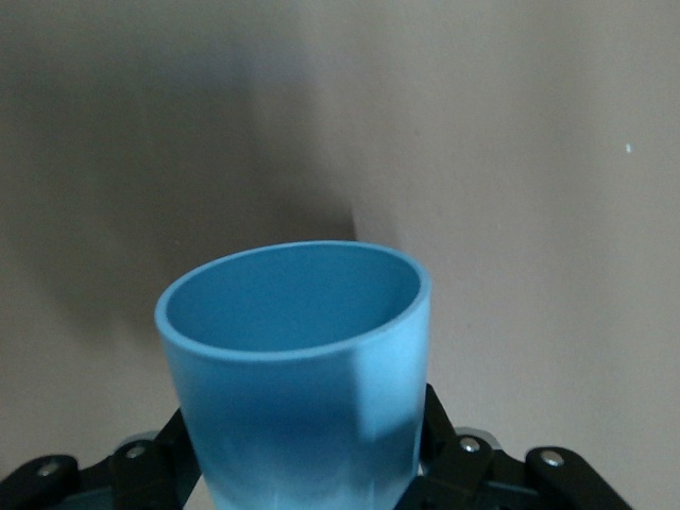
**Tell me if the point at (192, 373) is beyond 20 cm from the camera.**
no

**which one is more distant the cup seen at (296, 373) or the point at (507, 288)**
the point at (507, 288)

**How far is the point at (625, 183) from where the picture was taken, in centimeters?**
18.7 cm

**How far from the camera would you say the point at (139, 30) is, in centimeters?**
16.1 cm

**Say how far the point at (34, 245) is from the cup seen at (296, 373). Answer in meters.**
0.129 m

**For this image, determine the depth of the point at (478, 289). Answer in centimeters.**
17.9 cm

